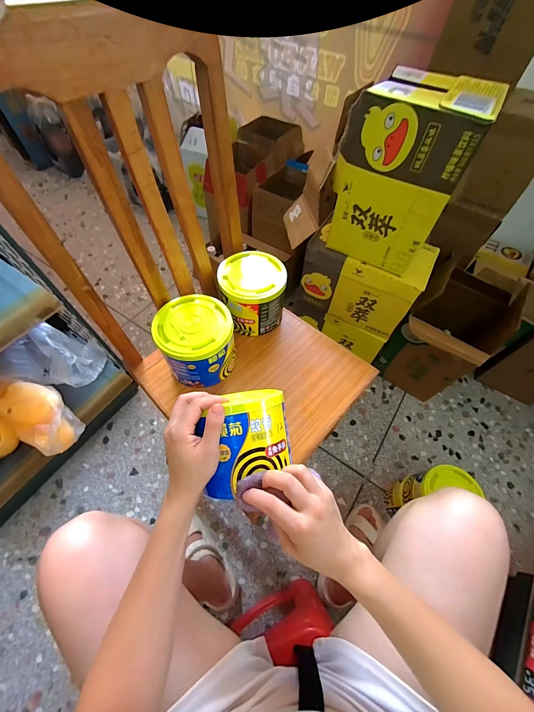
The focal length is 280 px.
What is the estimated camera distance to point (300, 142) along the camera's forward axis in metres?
1.15

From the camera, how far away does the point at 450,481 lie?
2.152 ft

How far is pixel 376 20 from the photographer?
2.731 ft

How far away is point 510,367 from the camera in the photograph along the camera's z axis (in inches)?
37.72

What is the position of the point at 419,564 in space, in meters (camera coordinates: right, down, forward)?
(0.226, 0.311, 0.422)

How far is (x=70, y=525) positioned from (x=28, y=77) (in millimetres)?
526

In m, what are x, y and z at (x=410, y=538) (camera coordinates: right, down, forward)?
(0.223, 0.284, 0.441)

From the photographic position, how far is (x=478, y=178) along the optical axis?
2.729 feet

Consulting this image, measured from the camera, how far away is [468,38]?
61.9cm

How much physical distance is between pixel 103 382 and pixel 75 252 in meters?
0.88

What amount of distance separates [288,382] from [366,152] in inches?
18.52

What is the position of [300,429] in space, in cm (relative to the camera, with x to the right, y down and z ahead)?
(6.0, 13.4, 51.3)

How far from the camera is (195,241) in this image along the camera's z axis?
0.50 m

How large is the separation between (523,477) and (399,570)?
2.507ft

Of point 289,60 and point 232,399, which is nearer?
point 232,399

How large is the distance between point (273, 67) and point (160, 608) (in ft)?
5.15

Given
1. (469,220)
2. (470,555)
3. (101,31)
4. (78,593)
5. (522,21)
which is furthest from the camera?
(469,220)

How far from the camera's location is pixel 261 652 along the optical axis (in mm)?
480

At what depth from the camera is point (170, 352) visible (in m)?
0.46

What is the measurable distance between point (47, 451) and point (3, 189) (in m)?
0.57

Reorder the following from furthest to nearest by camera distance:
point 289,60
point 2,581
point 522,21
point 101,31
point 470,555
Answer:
1. point 289,60
2. point 2,581
3. point 522,21
4. point 470,555
5. point 101,31

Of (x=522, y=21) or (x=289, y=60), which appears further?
(x=289, y=60)
